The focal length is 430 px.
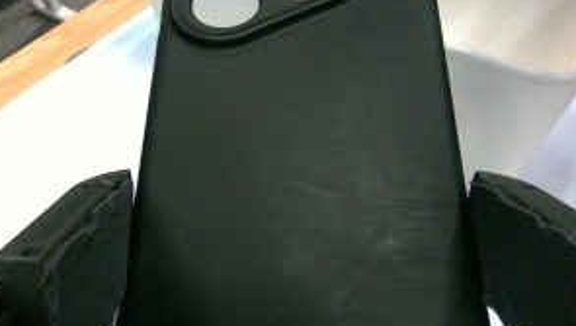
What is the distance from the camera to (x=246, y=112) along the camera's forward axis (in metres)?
0.093

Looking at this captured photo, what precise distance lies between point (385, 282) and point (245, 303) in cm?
2.8

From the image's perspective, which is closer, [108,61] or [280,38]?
[280,38]

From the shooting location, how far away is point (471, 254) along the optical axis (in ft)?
0.286

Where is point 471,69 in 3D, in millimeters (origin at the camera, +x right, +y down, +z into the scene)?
(80, -41, 194)

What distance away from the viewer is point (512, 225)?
7.8cm

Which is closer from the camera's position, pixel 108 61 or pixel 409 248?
pixel 409 248

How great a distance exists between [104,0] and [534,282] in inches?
20.17

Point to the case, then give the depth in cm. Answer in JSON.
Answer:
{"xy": [305, 190], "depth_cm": 8.8}

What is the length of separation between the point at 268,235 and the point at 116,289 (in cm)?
3.1

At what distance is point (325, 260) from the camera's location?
83 millimetres

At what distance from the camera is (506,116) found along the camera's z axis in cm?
20.3

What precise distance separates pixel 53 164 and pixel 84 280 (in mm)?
259

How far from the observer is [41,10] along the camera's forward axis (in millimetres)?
1624

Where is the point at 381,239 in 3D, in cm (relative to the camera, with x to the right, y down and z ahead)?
(1.9, 1.5, 8.6)

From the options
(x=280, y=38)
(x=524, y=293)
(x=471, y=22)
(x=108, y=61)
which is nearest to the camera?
(x=524, y=293)

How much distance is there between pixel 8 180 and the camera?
281 mm

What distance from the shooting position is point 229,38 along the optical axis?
0.098 metres
